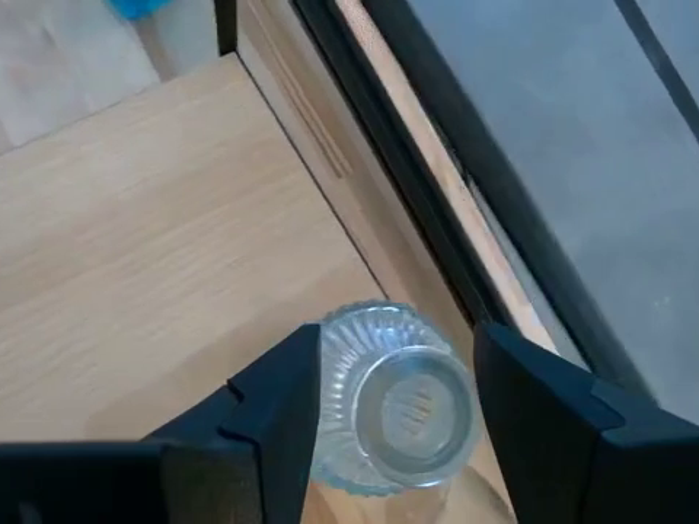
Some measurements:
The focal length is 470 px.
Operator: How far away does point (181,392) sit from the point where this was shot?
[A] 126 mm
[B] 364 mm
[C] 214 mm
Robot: [C]
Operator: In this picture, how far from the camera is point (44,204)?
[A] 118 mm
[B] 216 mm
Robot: [B]
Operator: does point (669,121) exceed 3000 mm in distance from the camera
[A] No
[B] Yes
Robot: [A]
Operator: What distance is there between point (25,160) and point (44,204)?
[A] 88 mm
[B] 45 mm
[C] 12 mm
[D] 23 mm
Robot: [D]
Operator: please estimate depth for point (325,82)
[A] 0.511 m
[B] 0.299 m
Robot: [B]
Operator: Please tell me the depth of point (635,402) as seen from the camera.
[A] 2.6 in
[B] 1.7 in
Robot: [A]
